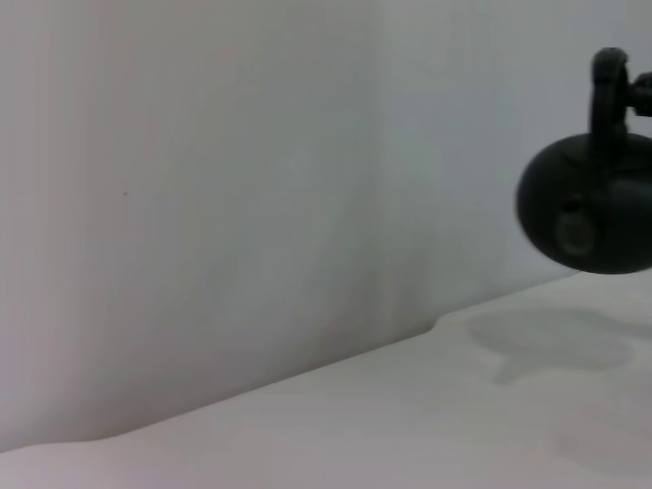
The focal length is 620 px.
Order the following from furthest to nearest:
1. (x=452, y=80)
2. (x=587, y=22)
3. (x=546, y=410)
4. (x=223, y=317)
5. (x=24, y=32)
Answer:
(x=587, y=22) > (x=452, y=80) > (x=223, y=317) > (x=546, y=410) > (x=24, y=32)

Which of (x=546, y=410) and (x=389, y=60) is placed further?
(x=389, y=60)

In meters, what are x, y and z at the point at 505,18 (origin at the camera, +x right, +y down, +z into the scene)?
(0.190, -0.233, 0.638)

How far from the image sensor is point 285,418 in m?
0.44

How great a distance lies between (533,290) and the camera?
0.74m

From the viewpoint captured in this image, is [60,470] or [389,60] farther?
[389,60]

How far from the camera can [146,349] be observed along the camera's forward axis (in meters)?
0.46

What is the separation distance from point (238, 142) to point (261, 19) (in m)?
0.09

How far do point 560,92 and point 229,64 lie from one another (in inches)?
17.13

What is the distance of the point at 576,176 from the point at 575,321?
272mm

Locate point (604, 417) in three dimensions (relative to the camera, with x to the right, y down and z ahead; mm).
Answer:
(196, 117, 431)

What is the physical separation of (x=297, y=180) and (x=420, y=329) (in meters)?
0.23

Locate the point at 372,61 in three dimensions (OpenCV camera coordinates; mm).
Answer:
(46, -161, 540)

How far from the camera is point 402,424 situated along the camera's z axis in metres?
0.42

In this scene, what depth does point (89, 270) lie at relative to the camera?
1.391 ft

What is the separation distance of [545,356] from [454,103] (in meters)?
0.26

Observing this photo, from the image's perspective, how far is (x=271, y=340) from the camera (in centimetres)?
53.1

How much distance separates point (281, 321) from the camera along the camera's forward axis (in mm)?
534

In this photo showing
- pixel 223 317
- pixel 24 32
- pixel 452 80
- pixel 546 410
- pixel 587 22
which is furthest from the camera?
pixel 587 22

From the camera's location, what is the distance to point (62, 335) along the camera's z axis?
1.384 ft

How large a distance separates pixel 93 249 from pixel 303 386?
189mm

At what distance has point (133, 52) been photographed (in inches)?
16.29
